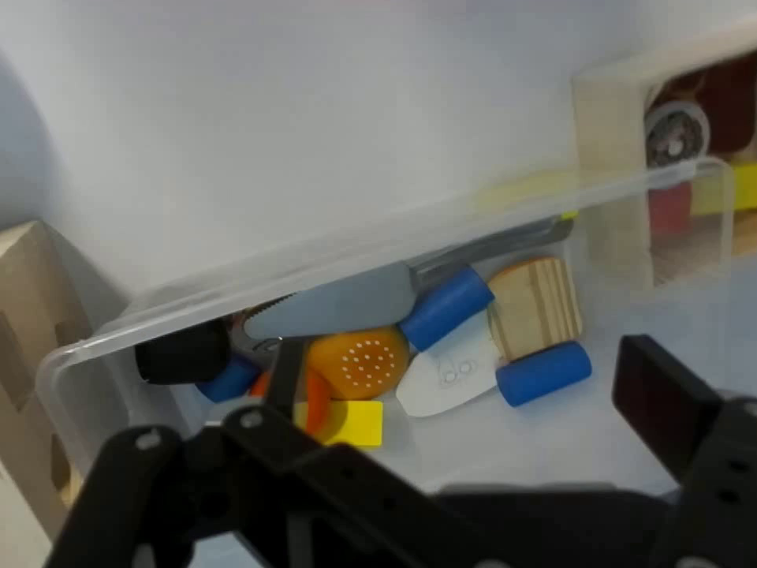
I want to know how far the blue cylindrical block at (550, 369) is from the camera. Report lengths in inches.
The blue cylindrical block at (550, 369) sits about 16.6 in away.
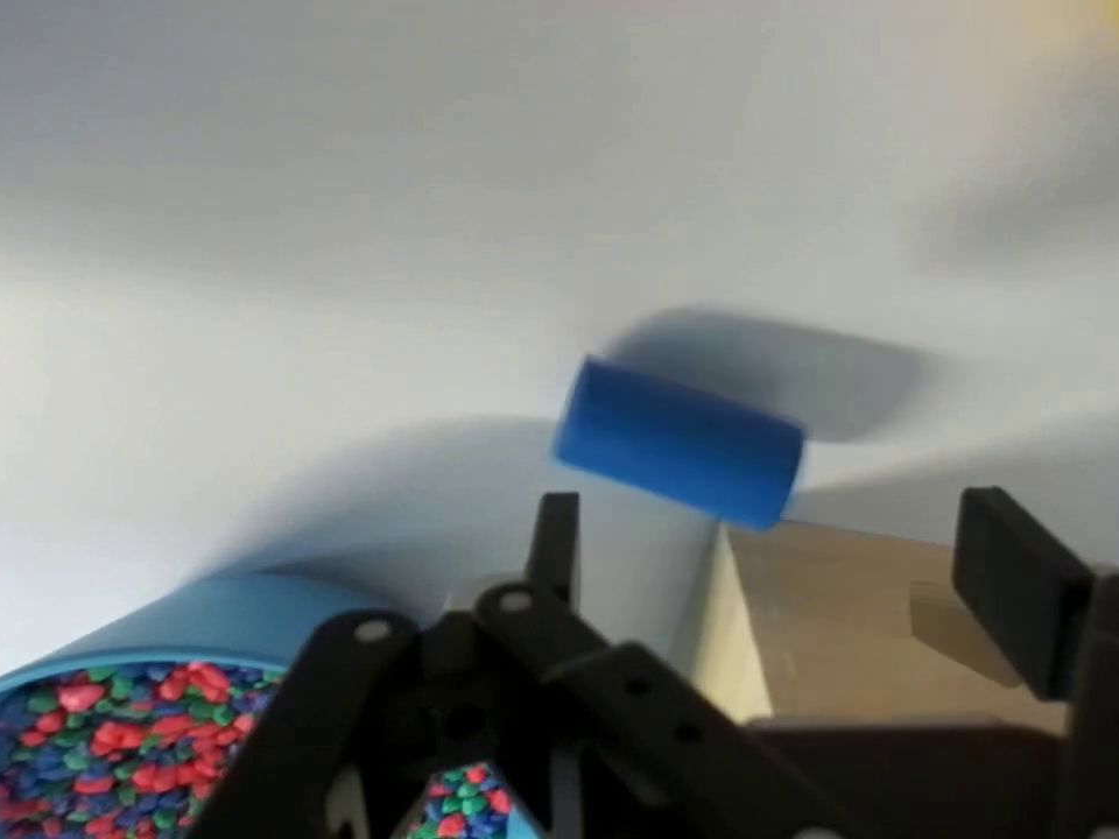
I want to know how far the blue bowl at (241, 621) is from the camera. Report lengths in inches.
The blue bowl at (241, 621) sits about 8.7 in away.
